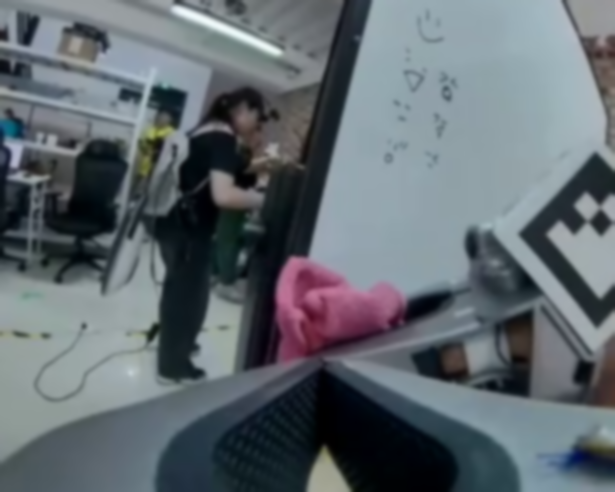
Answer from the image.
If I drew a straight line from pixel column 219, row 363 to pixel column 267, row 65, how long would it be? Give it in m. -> 3.30
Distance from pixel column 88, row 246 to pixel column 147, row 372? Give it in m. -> 1.46
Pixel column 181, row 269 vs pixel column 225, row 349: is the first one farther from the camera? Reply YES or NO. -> NO
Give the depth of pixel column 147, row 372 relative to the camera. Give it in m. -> 1.38
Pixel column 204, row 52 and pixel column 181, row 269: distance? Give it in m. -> 2.83
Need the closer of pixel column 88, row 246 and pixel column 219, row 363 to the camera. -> pixel column 219, row 363
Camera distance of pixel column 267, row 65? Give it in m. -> 3.19
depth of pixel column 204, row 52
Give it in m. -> 2.80
